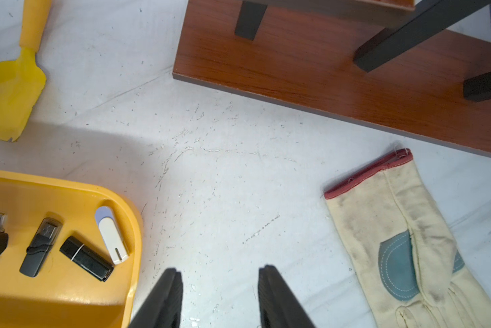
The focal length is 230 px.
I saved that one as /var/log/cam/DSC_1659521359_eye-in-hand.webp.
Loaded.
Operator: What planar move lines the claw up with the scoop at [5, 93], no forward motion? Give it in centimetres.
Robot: left by 24.4 / up by 2.9
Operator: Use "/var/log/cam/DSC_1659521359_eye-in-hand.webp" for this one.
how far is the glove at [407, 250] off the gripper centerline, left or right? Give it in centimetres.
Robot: right by 23.3
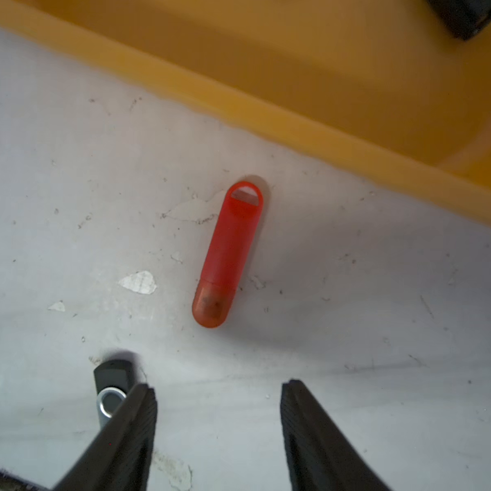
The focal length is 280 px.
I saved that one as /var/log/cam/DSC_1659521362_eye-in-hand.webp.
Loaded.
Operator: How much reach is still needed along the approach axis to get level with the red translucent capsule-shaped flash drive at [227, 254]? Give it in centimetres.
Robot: 4.4
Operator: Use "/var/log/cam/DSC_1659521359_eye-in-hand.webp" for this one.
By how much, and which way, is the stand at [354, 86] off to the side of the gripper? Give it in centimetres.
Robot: right by 16.9
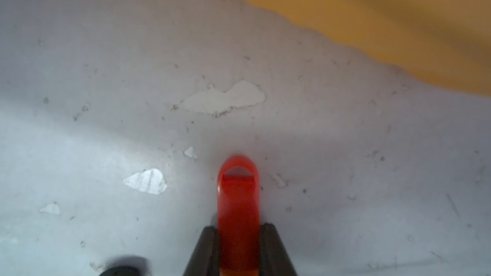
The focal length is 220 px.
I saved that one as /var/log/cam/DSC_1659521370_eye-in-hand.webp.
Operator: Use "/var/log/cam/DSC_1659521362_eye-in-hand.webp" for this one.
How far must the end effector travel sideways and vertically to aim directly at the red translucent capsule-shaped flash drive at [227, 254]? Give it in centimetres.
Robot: right by 0.4 / up by 2.9
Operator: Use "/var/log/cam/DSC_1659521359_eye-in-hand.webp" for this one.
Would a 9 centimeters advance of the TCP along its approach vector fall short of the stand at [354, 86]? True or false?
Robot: True.
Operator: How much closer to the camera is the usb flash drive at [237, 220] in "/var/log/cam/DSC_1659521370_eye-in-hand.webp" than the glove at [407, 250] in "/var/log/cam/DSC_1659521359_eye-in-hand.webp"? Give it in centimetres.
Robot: 19.8
